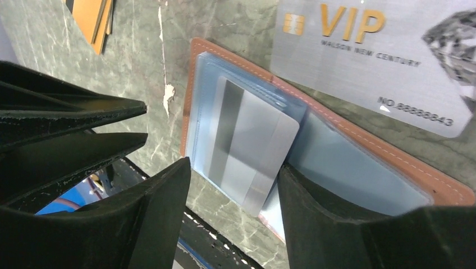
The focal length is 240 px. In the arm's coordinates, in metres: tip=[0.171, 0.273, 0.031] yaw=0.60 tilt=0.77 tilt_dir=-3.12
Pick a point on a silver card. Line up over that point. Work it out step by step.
Silver card: at (252, 151)
Going straight down, the gripper lands at: (243, 156)
Gap right in the image ≈ 0.007 m
Gap up in the image ≈ 0.006 m
Image right, in the arm's axes = (cos(yaw), sin(yaw)) = (cos(0.60), sin(0.60)) = (0.825, 0.565)
Image up, in the arm's axes = (-sin(yaw), cos(yaw)) = (-0.565, 0.825)
Move = gap right × image right + gap up × image up = 0.007 × (0.825, 0.565) + 0.006 × (-0.565, 0.825) = (0.002, 0.009) m
Goal = tip + move = (0.171, 0.273) + (0.002, 0.009) = (0.173, 0.282) m
Length of the move = √(0.002² + 0.009²) = 0.009 m
Lined up before the move (within 0.02 m)? 0.009 < 0.02, so yes
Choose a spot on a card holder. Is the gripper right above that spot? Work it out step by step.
Card holder: at (348, 168)
Going straight down, the gripper lands at: (243, 156)
Gap right in the image ≈ 0.061 m
Gap up in the image ≈ 0.013 m, ignoring height (the point only appears below the landing spot because of the viewpoint)
Image right, in the arm's axes = (cos(yaw), sin(yaw)) = (cos(0.60), sin(0.60)) = (0.825, 0.565)
Image up, in the arm's axes = (-sin(yaw), cos(yaw)) = (-0.565, 0.825)
Move = gap right × image right + gap up × image up = 0.061 × (0.825, 0.565) + 0.013 × (-0.565, 0.825) = (0.043, 0.045) m
Goal = tip + move = (0.171, 0.273) + (0.043, 0.045) = (0.214, 0.318) m
Length of the move = √(0.043² + 0.045²) = 0.062 m
Lined up (within 0.02 m)? 0.062 ≥ 0.02, so no
